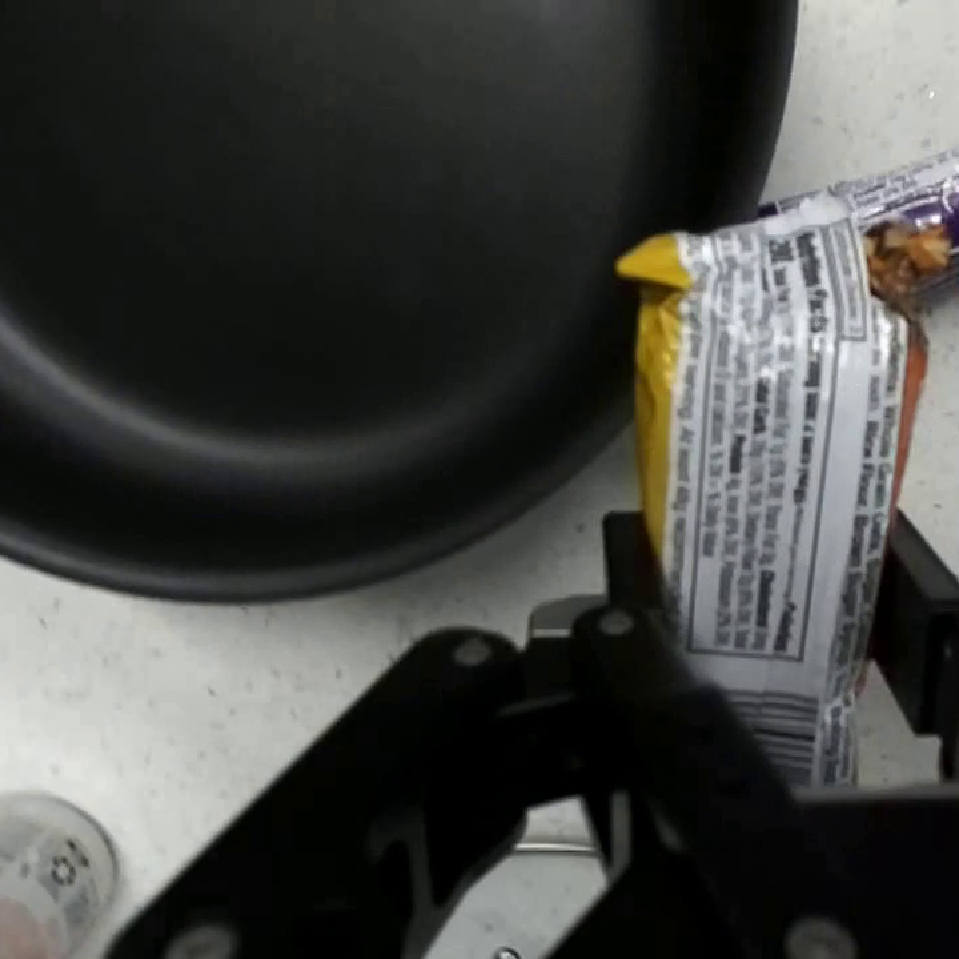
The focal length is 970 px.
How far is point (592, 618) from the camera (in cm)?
12.8
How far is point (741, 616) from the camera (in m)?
0.151
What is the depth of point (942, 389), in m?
0.283
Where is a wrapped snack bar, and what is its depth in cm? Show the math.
Position in the image: (774, 494)
Edges: (642, 507), (900, 484)
Size in pixels = √((900 − 642)² + (507 − 484)²) = 259 px
Physical size ≈ 3.8 cm
Depth = focal length × physical size ÷ size in pixels = 970 × 3.8 ÷ 259 = 14.2 cm
